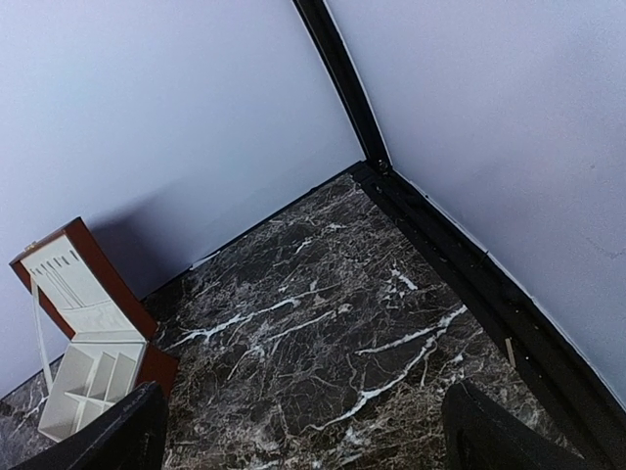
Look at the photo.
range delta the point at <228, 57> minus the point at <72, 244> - 8.8 cm
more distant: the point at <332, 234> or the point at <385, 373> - The point at <332, 234>
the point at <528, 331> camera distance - 27.2 cm
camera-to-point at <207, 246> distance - 55.4 cm
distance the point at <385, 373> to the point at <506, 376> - 11.2 cm
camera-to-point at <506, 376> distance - 23.3 cm
